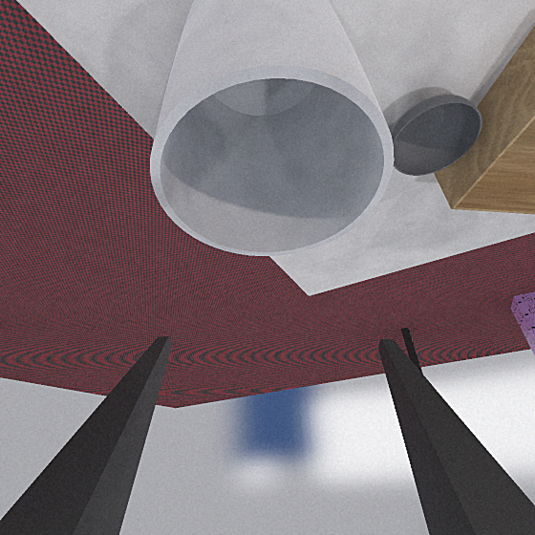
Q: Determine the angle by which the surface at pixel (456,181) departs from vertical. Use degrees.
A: roughly 0°
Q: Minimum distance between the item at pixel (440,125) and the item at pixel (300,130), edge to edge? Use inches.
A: roughly 2.9 inches
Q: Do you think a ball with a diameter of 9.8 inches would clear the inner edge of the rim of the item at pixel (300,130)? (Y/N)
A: N
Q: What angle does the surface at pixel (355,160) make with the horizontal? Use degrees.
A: roughly 89°
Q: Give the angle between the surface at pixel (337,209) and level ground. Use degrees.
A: roughly 90°
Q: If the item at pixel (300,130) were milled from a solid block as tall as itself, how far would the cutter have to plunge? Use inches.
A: roughly 6.2 inches
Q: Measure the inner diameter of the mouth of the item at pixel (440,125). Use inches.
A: roughly 3.1 inches
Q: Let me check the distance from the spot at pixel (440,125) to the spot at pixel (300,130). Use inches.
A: roughly 6.1 inches
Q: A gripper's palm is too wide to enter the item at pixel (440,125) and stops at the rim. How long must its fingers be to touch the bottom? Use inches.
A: roughly 1.2 inches
